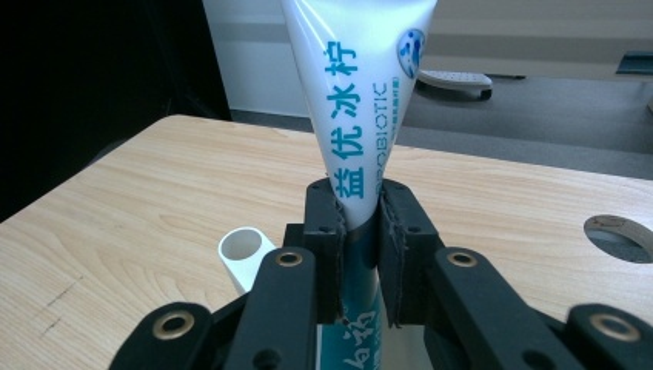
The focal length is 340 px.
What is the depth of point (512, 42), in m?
1.12
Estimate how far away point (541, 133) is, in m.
1.44
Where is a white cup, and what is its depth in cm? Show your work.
Location: (245, 255)
Edges: (229, 274), (256, 230)
Span in the image = √((256 − 229)² + (274 − 230)²) = 52 px
Actual span ≈ 2.5 cm
Depth = focal length × actual span / span in the image = 340 × 2.5 / 52 = 16.3 cm
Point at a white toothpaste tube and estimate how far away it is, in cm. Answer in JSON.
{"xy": [358, 93], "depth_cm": 7.9}
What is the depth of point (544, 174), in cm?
32.6
